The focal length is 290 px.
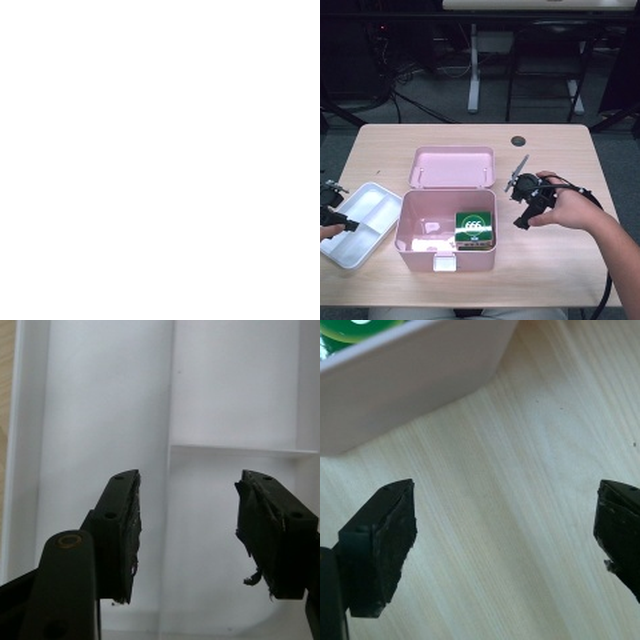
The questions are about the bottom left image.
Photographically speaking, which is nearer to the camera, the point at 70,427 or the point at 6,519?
the point at 6,519

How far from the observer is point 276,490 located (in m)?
0.090

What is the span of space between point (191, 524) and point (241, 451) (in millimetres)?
51

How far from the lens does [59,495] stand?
0.556 feet

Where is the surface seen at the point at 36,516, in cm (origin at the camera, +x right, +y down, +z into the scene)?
(-7.1, 2.1, 16.9)

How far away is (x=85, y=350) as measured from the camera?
172 millimetres

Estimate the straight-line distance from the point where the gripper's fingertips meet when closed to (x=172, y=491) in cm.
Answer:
5.5

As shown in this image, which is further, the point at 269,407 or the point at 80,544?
the point at 269,407

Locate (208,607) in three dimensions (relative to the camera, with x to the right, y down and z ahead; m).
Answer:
(0.028, 0.074, 0.166)

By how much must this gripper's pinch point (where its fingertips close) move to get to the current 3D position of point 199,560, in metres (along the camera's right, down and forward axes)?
(0.011, 0.039, 0.054)

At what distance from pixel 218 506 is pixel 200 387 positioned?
70 millimetres

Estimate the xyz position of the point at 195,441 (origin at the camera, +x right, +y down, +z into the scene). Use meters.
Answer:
(0.021, -0.022, 0.169)

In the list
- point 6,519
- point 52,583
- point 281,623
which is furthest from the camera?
point 281,623

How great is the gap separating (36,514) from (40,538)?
14 millimetres

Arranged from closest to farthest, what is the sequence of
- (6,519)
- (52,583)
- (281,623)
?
1. (52,583)
2. (6,519)
3. (281,623)

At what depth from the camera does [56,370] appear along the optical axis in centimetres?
17.2

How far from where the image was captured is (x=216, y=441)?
169 millimetres

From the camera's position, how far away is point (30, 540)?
16.2 cm

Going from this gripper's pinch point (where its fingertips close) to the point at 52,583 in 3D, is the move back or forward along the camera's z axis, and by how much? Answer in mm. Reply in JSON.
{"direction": "back", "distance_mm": 54}

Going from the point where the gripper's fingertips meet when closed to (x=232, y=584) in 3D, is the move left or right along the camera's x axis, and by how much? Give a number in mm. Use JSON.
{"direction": "right", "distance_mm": 30}

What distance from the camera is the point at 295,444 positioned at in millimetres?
168

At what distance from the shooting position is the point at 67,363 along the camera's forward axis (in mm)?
172

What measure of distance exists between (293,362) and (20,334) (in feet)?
0.504

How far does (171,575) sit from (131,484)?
8.8cm

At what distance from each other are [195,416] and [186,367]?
0.098 feet

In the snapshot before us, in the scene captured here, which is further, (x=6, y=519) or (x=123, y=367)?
(x=123, y=367)

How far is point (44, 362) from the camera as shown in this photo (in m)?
0.172
